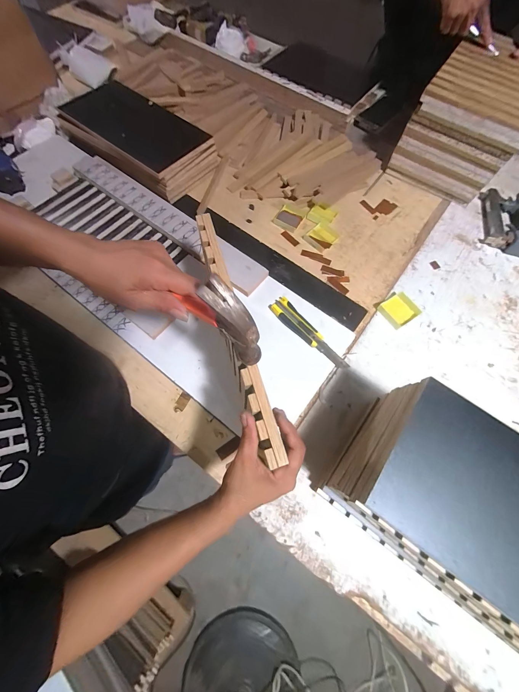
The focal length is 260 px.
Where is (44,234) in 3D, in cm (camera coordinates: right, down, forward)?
(-20.8, -10.7, 25.3)

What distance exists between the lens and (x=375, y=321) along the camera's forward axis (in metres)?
0.56

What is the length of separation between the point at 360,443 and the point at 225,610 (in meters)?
1.07

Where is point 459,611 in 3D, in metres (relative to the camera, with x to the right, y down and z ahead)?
(0.298, 0.395, 0.391)

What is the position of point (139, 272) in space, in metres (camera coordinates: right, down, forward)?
(-0.108, -0.066, 0.236)

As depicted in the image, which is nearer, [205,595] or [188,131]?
[188,131]

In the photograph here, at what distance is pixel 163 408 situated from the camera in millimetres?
486

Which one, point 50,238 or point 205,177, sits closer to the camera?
point 50,238

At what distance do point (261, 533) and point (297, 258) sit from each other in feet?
3.63

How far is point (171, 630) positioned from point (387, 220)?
4.725 feet

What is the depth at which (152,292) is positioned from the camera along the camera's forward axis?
0.25m

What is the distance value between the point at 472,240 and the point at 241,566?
4.446 feet

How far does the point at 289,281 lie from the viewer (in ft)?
1.96

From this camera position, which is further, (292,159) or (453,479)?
(292,159)

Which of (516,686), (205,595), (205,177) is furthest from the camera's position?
(205,595)

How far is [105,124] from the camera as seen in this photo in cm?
61.6

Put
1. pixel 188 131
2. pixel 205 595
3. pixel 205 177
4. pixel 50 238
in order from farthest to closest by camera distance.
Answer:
pixel 205 595, pixel 205 177, pixel 188 131, pixel 50 238

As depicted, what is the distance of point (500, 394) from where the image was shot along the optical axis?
0.51m

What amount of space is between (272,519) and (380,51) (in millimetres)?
1296

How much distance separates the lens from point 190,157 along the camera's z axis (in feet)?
2.04

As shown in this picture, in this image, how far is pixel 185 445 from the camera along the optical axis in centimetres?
46.7

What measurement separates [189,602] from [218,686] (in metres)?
0.25

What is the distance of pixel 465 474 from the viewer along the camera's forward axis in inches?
12.17
